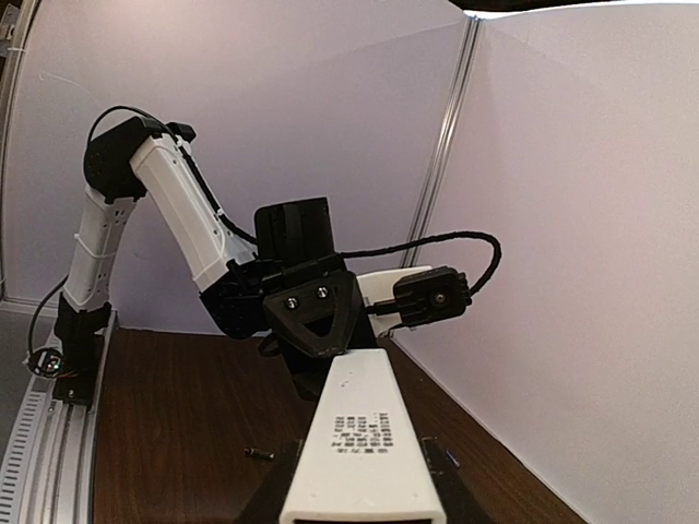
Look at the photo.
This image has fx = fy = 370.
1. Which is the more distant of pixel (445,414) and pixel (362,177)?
Pixel (362,177)
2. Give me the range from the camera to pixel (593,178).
571 millimetres
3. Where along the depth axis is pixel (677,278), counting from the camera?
426 millimetres
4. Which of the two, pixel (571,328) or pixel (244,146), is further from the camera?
Pixel (244,146)
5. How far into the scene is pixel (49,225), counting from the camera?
586 millimetres
